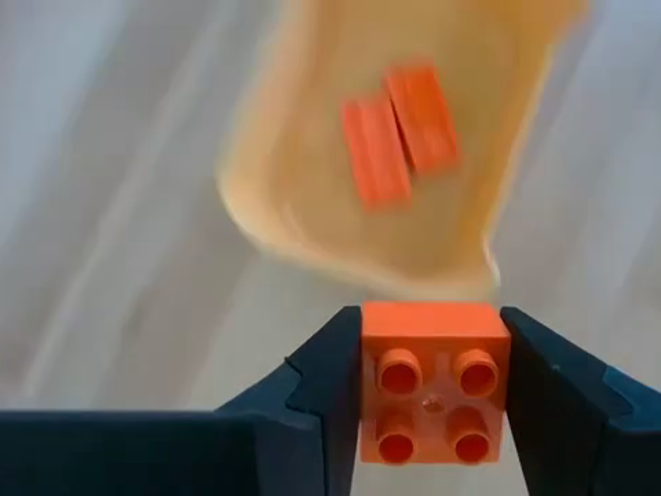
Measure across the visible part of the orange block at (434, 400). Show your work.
Real size ≈ 3.5 cm
Opposite edges: (433, 461), (437, 303)
Size in pixels = √((437 - 433)² + (461 - 303)²) = 158 px
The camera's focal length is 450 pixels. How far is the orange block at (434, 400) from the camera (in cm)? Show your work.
Distance from the camera = focal length × real size / size in pixels = 450 × 3.5 / 158 = 10.0 cm
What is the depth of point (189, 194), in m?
0.283
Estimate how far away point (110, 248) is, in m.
0.278
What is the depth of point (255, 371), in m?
0.287
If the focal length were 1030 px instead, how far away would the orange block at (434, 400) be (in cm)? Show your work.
Distance from the camera = focal length × real size / size in pixels = 1030 × 3.5 / 158 = 22.8 cm
